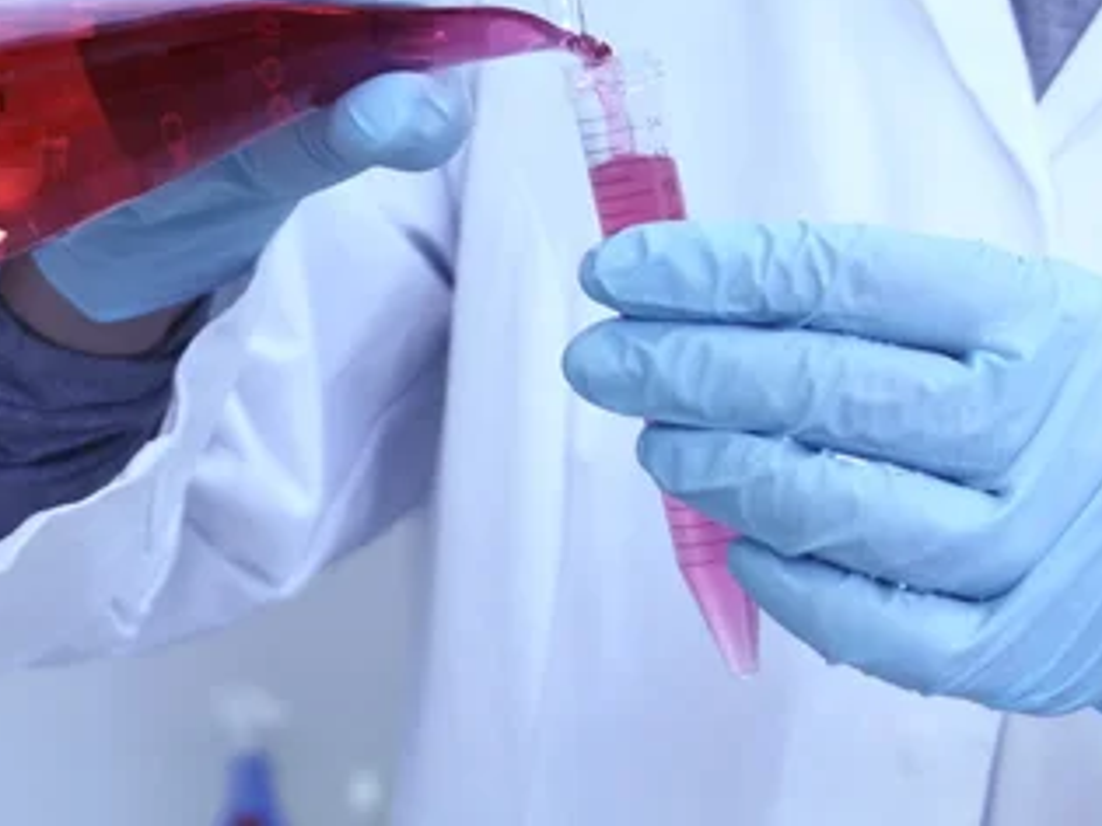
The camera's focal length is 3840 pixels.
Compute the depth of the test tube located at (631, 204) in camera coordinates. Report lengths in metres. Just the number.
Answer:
0.728
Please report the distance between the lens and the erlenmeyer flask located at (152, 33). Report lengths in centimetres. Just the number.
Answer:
71.7
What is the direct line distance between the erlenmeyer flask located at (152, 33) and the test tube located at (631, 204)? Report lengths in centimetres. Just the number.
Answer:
9.7
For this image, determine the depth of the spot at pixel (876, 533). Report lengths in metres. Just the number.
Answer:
0.714
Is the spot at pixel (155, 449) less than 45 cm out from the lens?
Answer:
No.
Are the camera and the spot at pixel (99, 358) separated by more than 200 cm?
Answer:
No.
